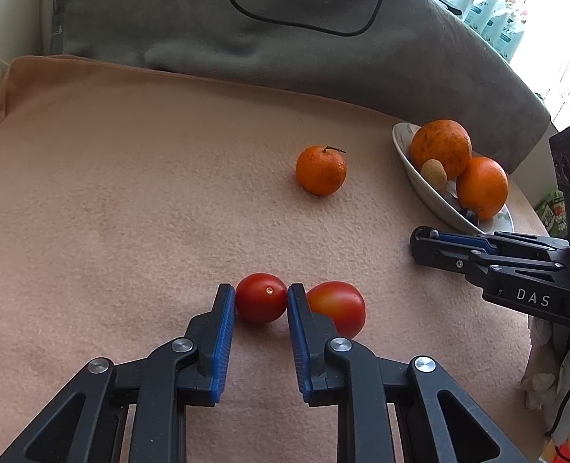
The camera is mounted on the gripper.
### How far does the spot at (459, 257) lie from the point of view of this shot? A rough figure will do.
Roughly 15 cm

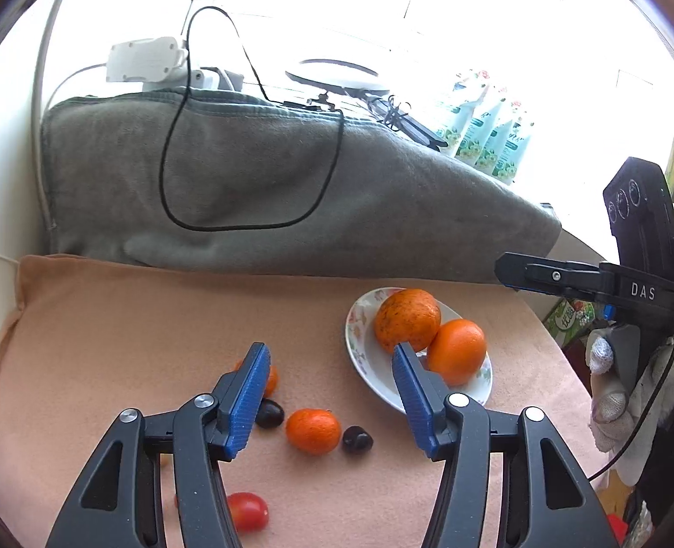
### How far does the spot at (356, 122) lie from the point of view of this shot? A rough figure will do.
Roughly 25 cm

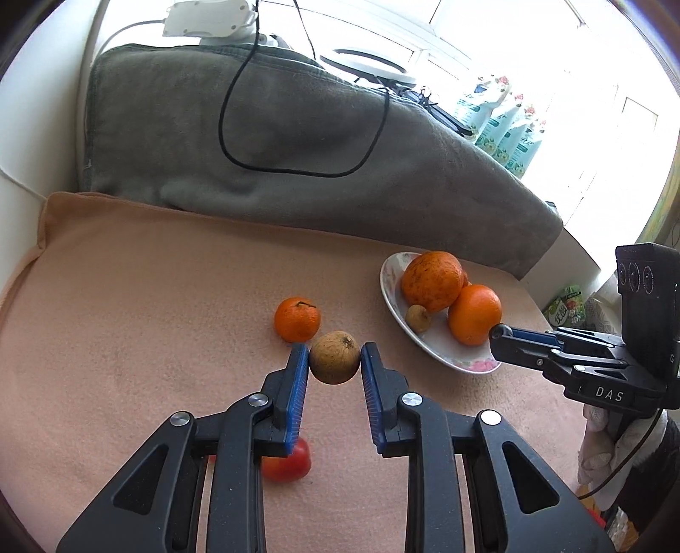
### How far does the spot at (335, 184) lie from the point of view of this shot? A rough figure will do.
Roughly 26 cm

